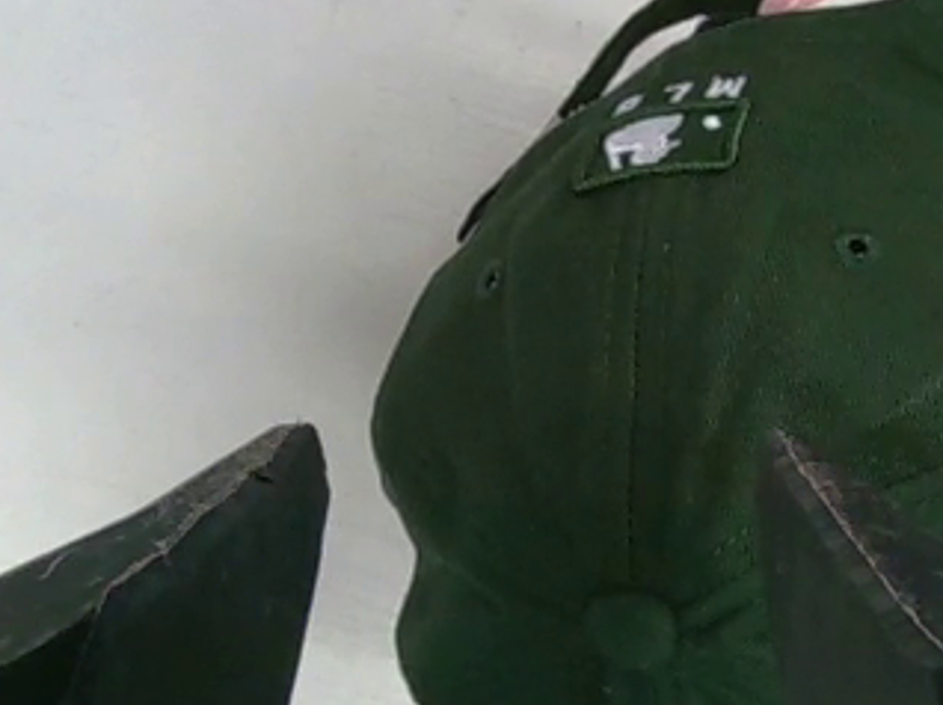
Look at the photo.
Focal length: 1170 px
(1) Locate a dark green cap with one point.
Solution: <897, 348>
